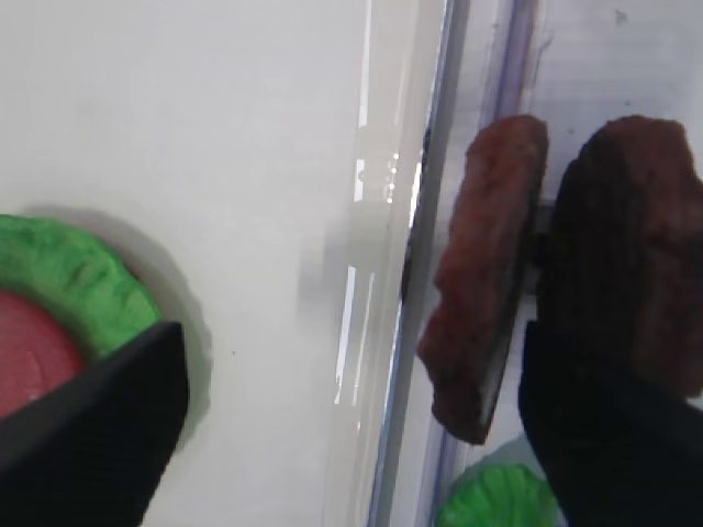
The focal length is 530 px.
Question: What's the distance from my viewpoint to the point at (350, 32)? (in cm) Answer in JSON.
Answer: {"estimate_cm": 19.3}

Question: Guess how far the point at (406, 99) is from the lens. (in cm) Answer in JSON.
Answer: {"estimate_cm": 19.4}

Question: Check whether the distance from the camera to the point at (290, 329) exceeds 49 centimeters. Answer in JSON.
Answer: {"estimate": false}

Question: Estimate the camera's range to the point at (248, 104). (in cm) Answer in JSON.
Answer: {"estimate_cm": 20.0}

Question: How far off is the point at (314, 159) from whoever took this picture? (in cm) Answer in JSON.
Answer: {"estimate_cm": 20.1}

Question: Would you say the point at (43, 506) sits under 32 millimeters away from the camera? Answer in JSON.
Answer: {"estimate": false}

